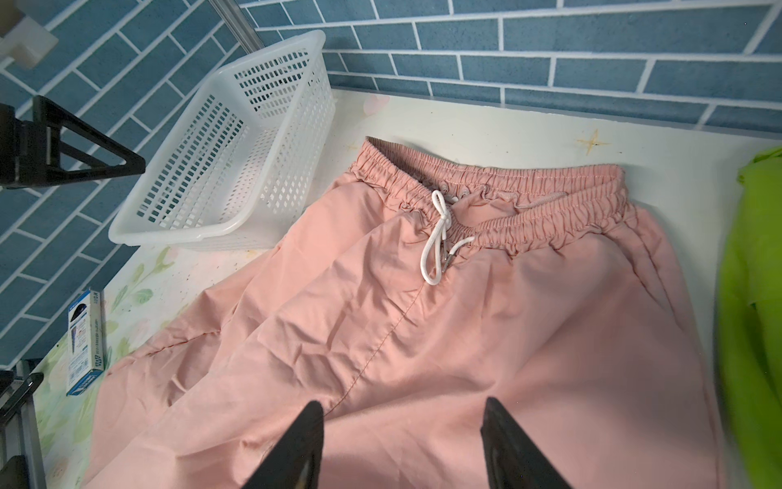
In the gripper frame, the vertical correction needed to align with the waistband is 2.5 centimetres up.
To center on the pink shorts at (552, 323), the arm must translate right.
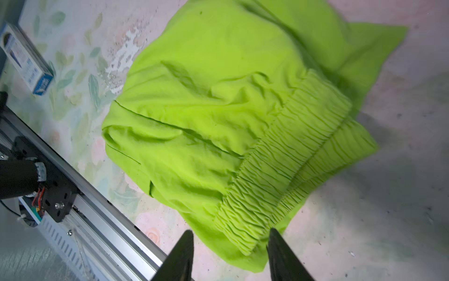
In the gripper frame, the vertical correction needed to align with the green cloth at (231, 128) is 3.1 centimetres up.
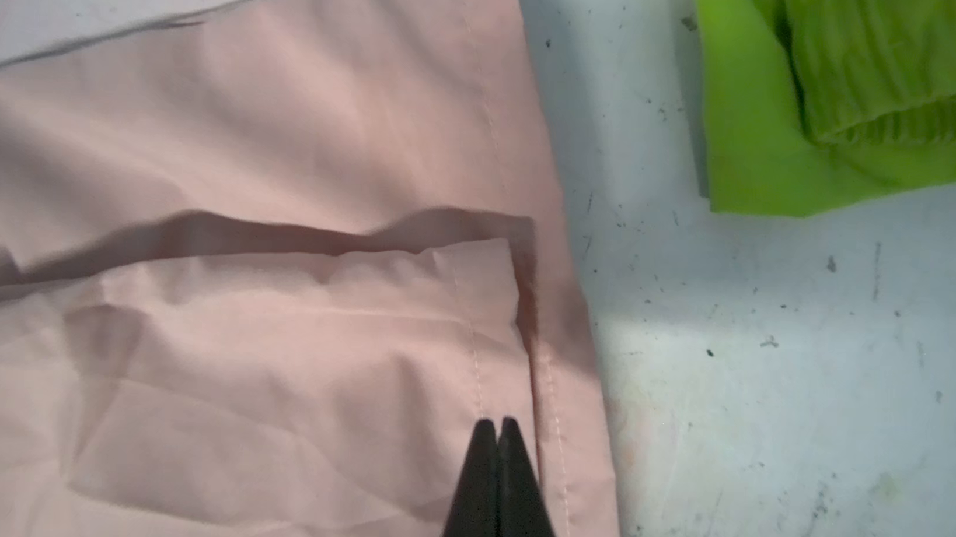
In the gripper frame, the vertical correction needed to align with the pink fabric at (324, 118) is 5.5 centimetres up.
